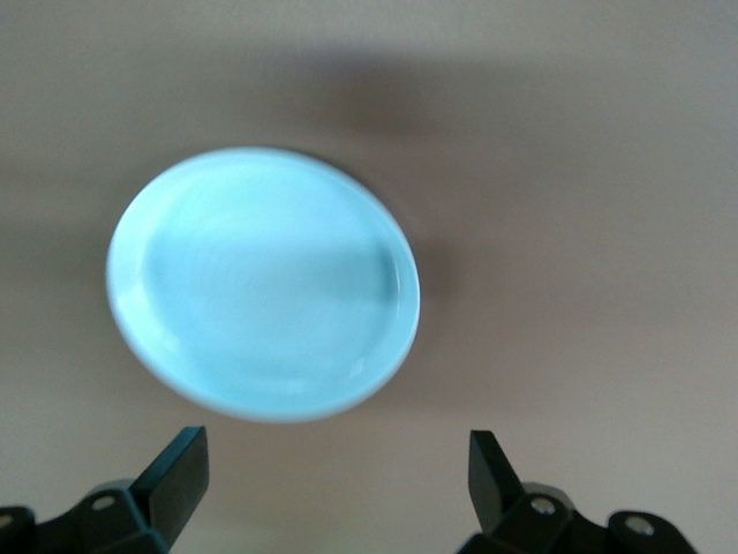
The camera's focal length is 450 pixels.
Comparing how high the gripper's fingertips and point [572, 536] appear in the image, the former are higher.
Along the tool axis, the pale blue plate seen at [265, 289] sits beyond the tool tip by 5 in.
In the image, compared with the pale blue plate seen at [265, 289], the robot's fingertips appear lower.
